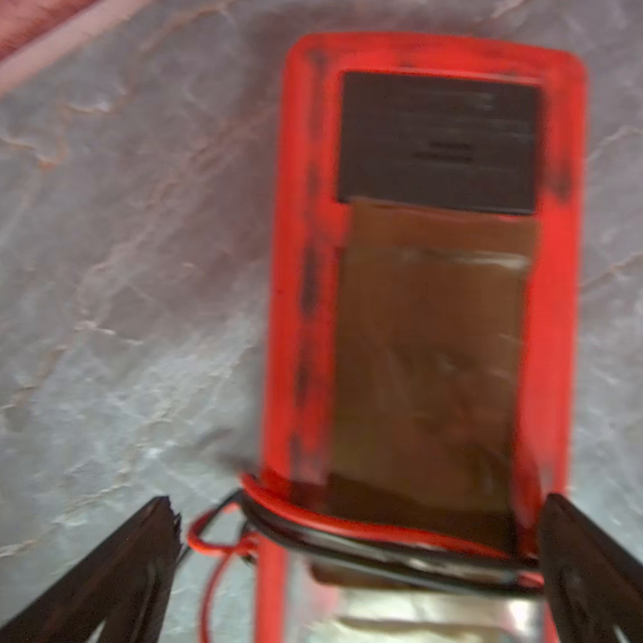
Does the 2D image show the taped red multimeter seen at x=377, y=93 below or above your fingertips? Above
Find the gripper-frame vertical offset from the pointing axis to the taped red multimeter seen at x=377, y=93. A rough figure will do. Up by 4 in
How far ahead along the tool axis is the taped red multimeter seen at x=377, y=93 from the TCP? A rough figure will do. 2 in
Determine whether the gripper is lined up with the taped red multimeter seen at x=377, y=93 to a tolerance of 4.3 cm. Nope
